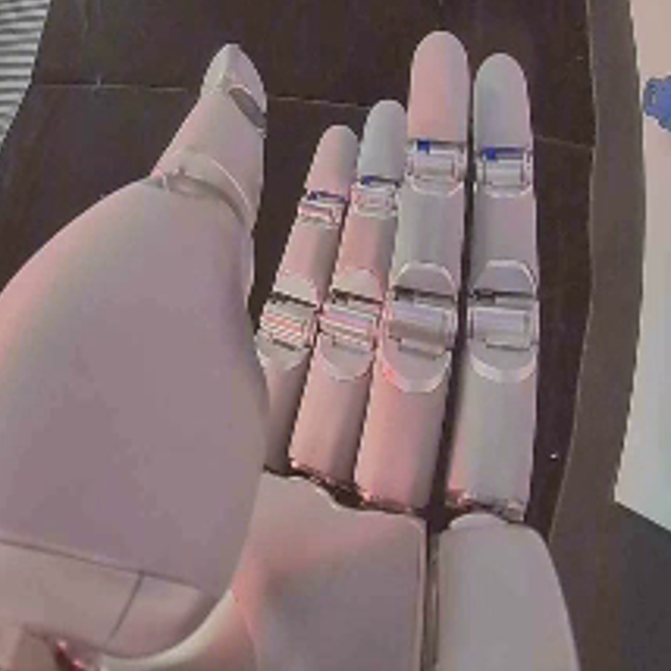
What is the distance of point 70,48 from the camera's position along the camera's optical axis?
800 millimetres

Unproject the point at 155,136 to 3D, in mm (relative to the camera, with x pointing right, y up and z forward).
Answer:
(-355, 319, 753)

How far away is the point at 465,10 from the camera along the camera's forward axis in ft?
2.224

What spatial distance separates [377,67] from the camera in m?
0.697

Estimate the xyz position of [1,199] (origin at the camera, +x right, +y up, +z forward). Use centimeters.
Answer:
(-82.6, 25.1, 80.6)

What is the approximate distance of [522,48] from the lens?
663 millimetres

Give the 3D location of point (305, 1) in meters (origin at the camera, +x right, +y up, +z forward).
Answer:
(-0.032, 0.514, 0.721)

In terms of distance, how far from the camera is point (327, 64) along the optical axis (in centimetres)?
71.0

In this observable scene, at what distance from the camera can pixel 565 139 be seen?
2.137 ft

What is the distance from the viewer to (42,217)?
30.83 inches

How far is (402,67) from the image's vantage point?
0.686m

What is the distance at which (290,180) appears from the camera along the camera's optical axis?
2.322ft
